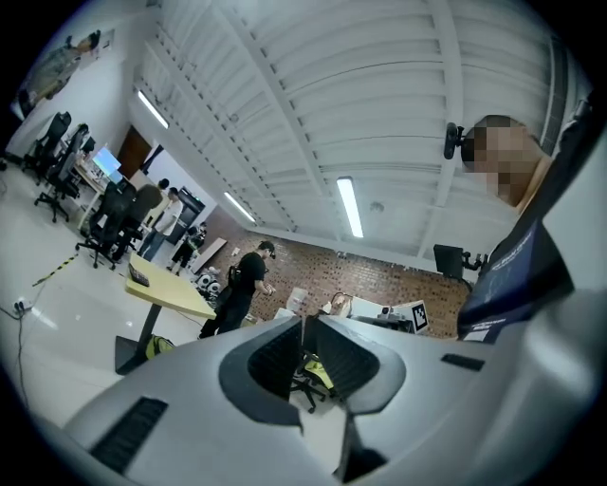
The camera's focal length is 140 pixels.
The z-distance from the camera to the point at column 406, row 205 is 185.2 centimetres.
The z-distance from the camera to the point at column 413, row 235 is 224.3 centimetres.
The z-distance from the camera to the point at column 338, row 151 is 168.4 centimetres.
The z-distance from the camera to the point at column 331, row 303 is 233.0 centimetres.
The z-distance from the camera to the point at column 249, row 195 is 372.4 centimetres.
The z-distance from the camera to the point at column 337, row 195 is 238.7 centimetres.
